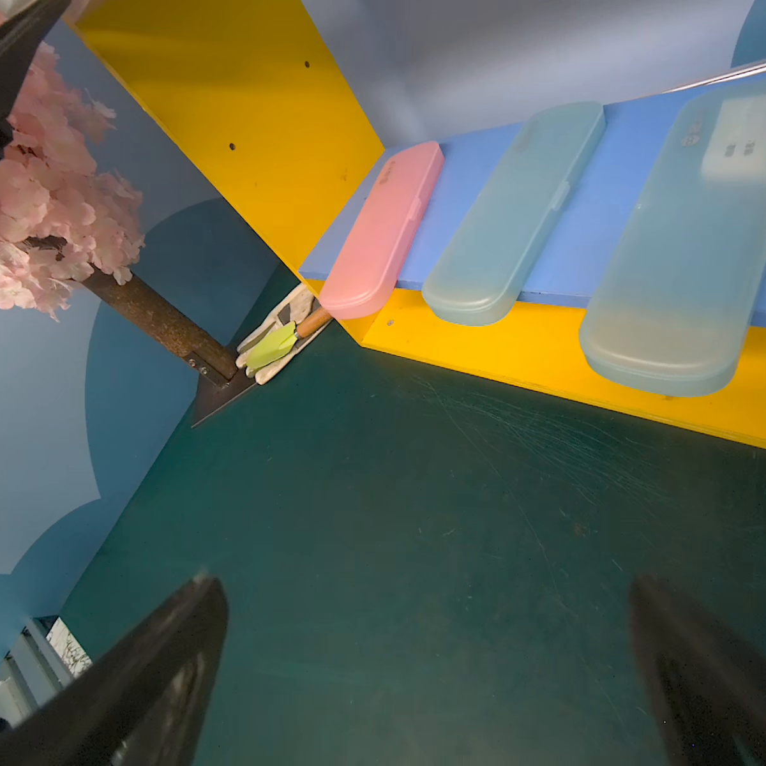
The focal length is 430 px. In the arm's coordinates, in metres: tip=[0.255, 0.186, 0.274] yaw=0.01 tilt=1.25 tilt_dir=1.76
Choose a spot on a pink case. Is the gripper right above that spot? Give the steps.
Pink case: pixel (362, 277)
Where the gripper would land: (621, 721)
Gap right in the image ~ -0.108 m
Gap up in the image ~ 0.283 m
Image right, in the arm's axes = (cos(yaw), sin(yaw)) = (cos(0.01), sin(0.01)) = (1.000, 0.010)
Image up, in the arm's axes = (-sin(yaw), cos(yaw)) = (-0.010, 1.000)
Move = gap right * image right + gap up * image up = -0.108 * (1.000, 0.010) + 0.283 * (-0.010, 1.000) = (-0.111, 0.282) m
New position = tip + move = (0.255, 0.186) + (-0.111, 0.282) = (0.144, 0.468) m
Length of the move = sqrt((-0.111)**2 + 0.282**2) = 0.303 m
Lined up (within 0.02 m)? 0.303 >= 0.02, so no
